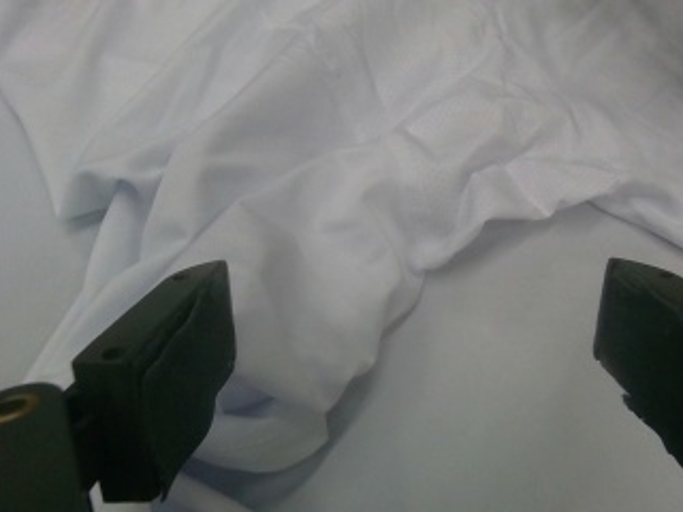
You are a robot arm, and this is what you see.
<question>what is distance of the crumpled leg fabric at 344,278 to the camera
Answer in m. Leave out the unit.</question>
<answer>0.171</answer>
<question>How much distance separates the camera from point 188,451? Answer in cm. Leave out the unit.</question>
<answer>7.8</answer>
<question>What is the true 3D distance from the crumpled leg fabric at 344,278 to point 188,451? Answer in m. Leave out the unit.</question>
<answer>0.100</answer>
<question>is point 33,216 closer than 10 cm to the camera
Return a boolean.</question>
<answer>False</answer>
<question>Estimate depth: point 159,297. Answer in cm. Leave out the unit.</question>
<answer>8.3</answer>
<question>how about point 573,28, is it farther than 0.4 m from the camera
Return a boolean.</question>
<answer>False</answer>
